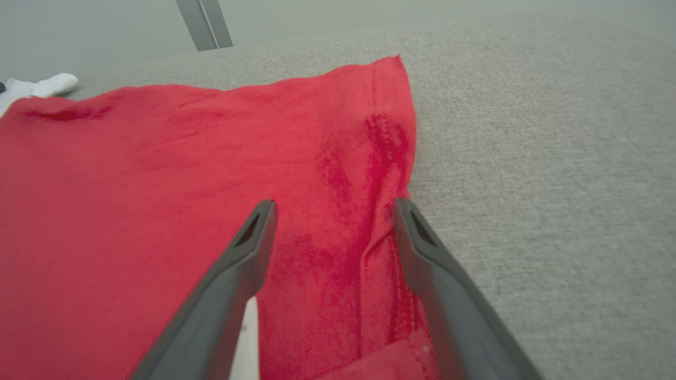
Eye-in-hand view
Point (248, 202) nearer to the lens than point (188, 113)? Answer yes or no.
yes
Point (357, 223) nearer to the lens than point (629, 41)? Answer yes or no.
yes
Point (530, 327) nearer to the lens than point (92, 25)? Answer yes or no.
yes
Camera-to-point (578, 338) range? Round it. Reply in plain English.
Its depth is about 0.09 meters.
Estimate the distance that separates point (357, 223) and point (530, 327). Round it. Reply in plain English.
Close to 0.07 meters.
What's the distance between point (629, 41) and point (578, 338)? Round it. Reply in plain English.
That's roughly 0.27 meters.
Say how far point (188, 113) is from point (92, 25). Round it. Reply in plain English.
Roughly 0.61 meters in a straight line.
